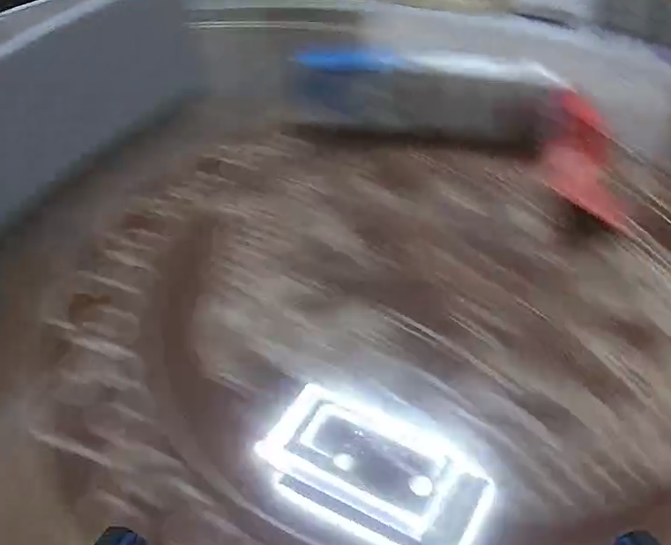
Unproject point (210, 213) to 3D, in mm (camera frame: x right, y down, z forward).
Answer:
(-63, -31, 271)

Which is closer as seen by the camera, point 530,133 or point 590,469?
point 590,469

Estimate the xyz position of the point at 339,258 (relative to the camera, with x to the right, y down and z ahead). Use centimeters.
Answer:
(0.2, -0.6, 23.3)

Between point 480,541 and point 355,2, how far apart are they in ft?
9.58

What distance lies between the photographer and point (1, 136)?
0.931 ft

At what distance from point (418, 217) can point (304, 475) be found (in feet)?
0.45

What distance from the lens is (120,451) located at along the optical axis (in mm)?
171

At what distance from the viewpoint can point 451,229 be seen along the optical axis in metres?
0.24

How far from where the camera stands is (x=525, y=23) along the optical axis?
7.149 ft

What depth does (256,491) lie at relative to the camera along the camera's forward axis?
15.5cm

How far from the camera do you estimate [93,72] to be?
0.33 meters

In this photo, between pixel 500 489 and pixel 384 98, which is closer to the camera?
pixel 500 489

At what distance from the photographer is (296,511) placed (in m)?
0.15

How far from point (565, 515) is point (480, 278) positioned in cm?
10.4

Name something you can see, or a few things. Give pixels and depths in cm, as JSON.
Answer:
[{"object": "pack", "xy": [417, 93], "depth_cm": 30.7}]

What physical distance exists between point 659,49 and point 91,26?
246.6 cm

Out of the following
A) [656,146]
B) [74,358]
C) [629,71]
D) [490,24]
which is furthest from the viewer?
[490,24]

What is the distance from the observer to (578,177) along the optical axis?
0.775ft
